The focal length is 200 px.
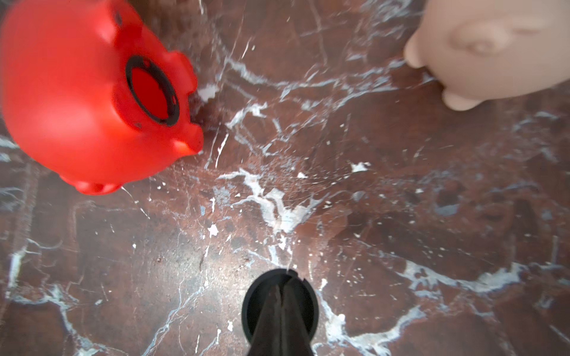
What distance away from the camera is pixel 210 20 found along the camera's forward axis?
200 millimetres

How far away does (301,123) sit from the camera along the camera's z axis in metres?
0.184

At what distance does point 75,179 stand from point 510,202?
12.55 inches

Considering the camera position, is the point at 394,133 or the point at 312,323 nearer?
the point at 312,323

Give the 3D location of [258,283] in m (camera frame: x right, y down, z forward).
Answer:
(-0.009, 0.046, 0.095)

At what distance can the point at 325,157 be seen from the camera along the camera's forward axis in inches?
7.07

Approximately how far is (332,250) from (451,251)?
9.5cm

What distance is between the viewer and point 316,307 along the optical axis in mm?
94

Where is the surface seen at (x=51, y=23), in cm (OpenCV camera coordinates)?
(-11.6, -7.5, 10.2)

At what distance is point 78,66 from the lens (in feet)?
0.335

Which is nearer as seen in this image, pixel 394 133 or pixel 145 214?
pixel 394 133

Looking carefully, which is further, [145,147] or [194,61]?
[194,61]

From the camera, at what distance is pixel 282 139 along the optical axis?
0.185 metres

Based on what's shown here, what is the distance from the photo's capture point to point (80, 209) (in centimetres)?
20.7

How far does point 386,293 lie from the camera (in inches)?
6.61

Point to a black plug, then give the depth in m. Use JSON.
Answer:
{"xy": [252, 305], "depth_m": 0.094}

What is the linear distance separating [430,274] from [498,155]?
0.349 feet

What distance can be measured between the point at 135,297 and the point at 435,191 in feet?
0.951
